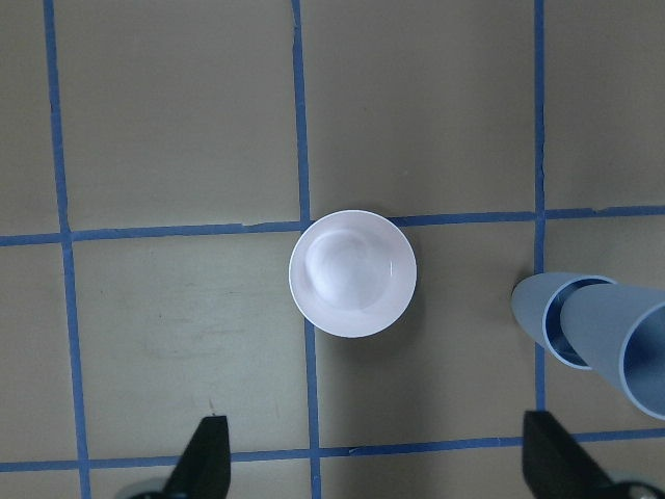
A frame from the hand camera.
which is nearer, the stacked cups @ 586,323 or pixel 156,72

The stacked cups @ 586,323.

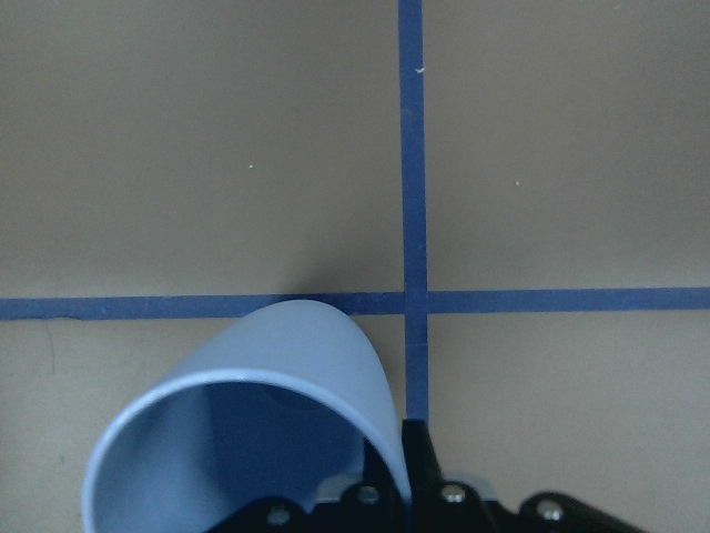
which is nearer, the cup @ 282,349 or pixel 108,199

The cup @ 282,349.

